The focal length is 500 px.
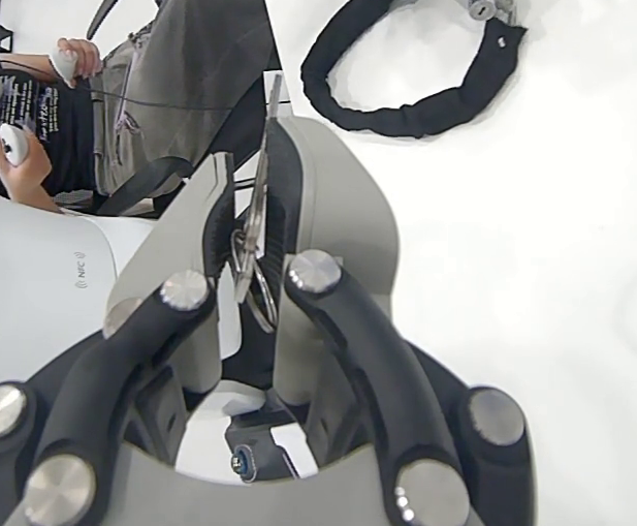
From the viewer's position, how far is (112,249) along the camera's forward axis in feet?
1.66

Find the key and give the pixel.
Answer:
[265, 147]

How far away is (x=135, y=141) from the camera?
910 mm

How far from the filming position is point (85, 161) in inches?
38.14

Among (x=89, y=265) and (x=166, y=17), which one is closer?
(x=89, y=265)

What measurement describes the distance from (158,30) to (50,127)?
0.31m

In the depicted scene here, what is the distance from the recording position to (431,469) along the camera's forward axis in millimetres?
68

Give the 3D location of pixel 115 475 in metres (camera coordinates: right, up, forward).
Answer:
(-0.026, -0.027, 0.067)

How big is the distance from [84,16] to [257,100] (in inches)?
119.07

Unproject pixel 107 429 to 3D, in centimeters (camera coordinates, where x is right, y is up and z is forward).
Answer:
(-2.9, -2.2, 6.9)

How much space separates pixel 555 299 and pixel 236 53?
25.59 inches

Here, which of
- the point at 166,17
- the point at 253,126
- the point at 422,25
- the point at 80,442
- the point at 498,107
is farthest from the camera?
the point at 253,126

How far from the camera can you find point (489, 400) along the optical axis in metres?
0.08

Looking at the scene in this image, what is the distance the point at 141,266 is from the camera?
0.09 metres

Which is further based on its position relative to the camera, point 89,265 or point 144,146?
point 144,146

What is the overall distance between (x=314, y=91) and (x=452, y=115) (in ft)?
0.56

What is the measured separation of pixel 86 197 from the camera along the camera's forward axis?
1.03m

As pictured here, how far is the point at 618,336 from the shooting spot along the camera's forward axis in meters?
0.34
